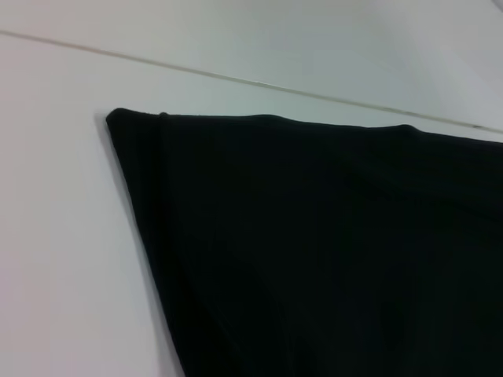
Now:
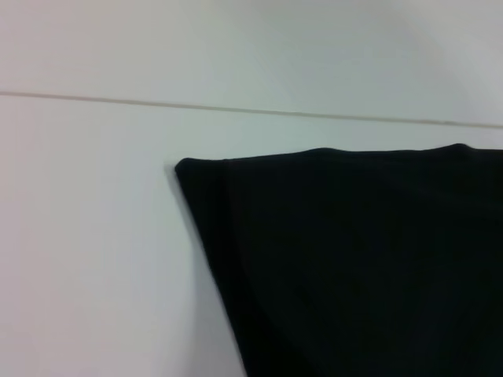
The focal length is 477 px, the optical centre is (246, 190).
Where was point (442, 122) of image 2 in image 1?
[403, 111]
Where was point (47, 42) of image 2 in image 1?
out of view
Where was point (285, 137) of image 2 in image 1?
[237, 103]
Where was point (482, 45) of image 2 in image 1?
[451, 43]
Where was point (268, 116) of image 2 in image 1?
[221, 80]
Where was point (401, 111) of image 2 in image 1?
[362, 94]
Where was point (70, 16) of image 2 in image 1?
out of view
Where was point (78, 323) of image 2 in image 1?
out of view
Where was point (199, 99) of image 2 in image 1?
[146, 52]
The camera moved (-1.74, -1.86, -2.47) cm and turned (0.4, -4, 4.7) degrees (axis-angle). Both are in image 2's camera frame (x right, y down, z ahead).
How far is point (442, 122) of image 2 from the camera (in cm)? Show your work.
Same point in image 1: (403, 111)
Lens distortion: small
With the camera's turn undone = (403, 111) rotated by (-0.4, 4, -4.7) degrees = (433, 98)
Disparity in y = 98 - 122 = -24 px
Pixels from centre = 98 - 190 = -92 px
Depth = (focal length * move down - pixels from centre * move ahead) / disparity = (477 * (-1.86) - (-92) * (-2.47)) / (-24) = (-887.22 - 227.24) / (-24) = -1114.46 / (-24) = 46.4 cm
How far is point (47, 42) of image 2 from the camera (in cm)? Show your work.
Same point in image 1: out of view, so can't triangulate
Estimated depth: about 34.4 cm
